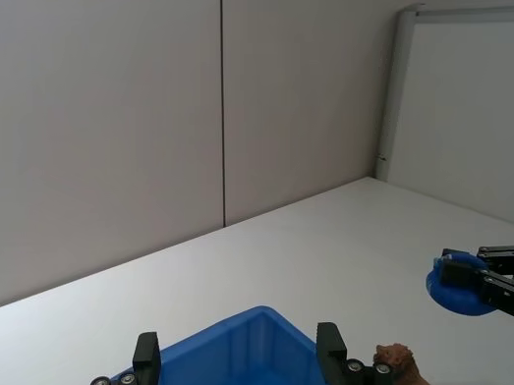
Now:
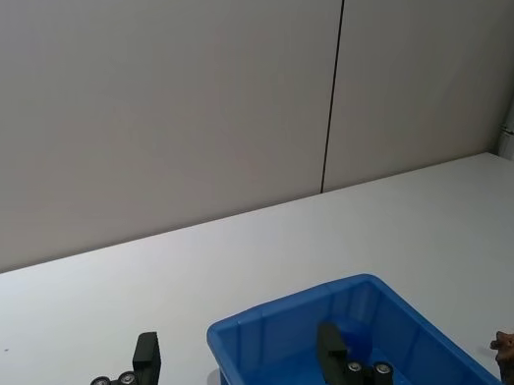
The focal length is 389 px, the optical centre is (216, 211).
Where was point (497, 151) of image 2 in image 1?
[375, 175]
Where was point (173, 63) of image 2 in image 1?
[56, 111]
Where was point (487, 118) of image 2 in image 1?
[362, 147]
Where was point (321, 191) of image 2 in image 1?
[224, 224]
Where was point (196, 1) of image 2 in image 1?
[75, 51]
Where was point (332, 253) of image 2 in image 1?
[235, 287]
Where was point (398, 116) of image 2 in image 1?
[285, 150]
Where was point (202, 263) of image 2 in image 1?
[104, 314]
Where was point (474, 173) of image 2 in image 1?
[356, 196]
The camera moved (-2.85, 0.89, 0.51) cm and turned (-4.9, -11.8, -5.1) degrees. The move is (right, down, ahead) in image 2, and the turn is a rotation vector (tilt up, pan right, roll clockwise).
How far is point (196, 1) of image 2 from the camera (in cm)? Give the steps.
Same point in image 1: (75, 51)
Lens distortion: small
Corrected for the turn = (75, 51) rotated by (4.9, 11.8, 5.1) degrees = (172, 11)
Disparity in x = 172 − 196 = -24 px
Pixels from centre = 172 − 216 = -44 px
Depth = (focal length × move right − pixels from centre × move ahead) / disparity = (389 × (-2.85) − (-44) × 0.51) / (-24) = (-1108.65 − (-22.44)) / (-24) = -1086.21 / (-24) = 45.3 cm
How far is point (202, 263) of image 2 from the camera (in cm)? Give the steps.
Same point in image 1: (104, 314)
Lens distortion: small
Corrected for the turn = (104, 314) rotated by (4.9, 11.8, 5.1) degrees = (181, 270)
Disparity in x = 181 − 202 = -21 px
Pixels from centre = 181 − 216 = -35 px
Depth = (focal length × move right − pixels from centre × move ahead) / disparity = (389 × (-2.85) − (-35) × 0.51) / (-21) = (-1108.65 − (-17.85)) / (-21) = -1090.8 / (-21) = 51.9 cm
